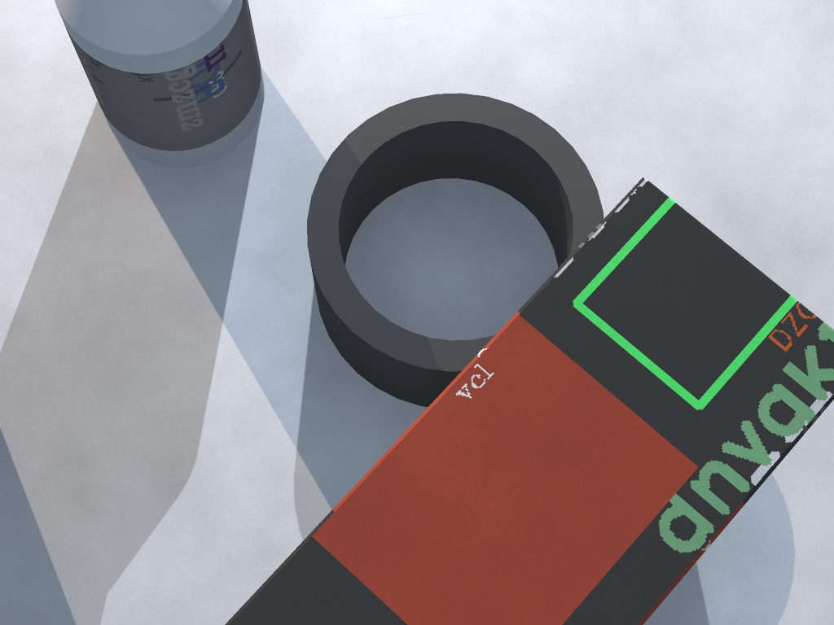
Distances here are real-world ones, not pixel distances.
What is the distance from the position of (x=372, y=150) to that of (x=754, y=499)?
174mm

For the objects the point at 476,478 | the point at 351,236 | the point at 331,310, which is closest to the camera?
the point at 476,478

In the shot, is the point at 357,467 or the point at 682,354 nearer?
the point at 682,354

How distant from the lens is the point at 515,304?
0.52 metres

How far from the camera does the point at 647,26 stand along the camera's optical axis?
0.56 meters

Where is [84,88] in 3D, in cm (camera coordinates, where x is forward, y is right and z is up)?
(54.8, -12.2, 8.3)

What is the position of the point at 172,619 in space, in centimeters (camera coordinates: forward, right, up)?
(48.9, -8.0, -10.1)

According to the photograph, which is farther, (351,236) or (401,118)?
(351,236)

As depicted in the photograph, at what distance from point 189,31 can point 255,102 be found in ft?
0.26

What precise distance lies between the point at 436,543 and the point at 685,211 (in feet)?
0.29

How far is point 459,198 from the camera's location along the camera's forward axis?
0.54 meters

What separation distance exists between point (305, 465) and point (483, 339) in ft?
0.27

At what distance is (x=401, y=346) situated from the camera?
468 millimetres

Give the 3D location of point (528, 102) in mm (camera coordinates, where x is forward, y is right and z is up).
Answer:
(548, 41, 77)

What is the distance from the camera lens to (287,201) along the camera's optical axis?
0.54 m

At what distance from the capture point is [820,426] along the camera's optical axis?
511 mm

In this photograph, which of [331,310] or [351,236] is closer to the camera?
[331,310]

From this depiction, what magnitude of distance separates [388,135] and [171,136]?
78 millimetres

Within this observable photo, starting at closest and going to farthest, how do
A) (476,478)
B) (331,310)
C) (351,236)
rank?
(476,478) → (331,310) → (351,236)

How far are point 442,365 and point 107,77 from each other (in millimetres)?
142

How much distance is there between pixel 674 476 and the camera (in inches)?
11.72

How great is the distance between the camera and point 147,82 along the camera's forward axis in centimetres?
47.4

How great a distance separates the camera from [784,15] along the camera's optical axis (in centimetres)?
56.0
